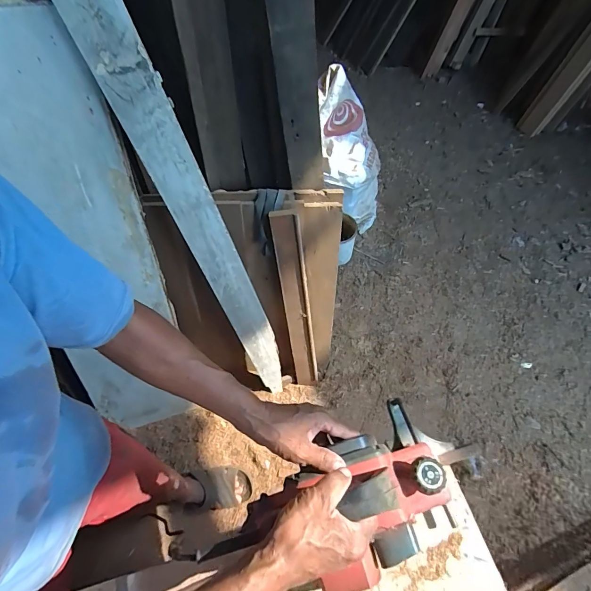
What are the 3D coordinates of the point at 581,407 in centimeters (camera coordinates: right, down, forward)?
(106.3, 41.8, 131.7)

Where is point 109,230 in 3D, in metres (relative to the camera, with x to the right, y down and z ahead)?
(-0.423, -0.147, 0.804)

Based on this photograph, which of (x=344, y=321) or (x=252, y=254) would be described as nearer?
(x=252, y=254)

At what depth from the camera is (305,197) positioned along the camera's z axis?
0.931 metres

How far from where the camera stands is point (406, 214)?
1838mm

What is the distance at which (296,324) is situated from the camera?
3.716 feet

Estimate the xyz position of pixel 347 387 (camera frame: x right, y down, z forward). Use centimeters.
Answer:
(19.6, 34.6, 133.1)

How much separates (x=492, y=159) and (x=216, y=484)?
2253 millimetres

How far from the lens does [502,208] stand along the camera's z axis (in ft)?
6.207

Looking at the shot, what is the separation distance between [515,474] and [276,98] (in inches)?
52.35

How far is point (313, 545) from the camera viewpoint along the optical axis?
33.5 centimetres

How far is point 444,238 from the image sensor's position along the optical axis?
69.79 inches

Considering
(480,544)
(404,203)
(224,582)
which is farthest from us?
(404,203)

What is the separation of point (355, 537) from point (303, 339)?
0.836m

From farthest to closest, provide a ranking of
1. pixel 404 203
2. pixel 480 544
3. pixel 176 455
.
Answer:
pixel 404 203 → pixel 176 455 → pixel 480 544

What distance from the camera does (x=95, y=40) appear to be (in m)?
0.581

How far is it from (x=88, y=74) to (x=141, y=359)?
55.4cm

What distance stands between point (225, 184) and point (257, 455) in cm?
87.2

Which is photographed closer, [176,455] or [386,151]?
[176,455]

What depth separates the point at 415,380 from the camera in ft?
4.453

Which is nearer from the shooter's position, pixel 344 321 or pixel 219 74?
pixel 219 74

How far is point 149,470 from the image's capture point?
71.5 cm

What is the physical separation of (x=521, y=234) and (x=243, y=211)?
1.553 m
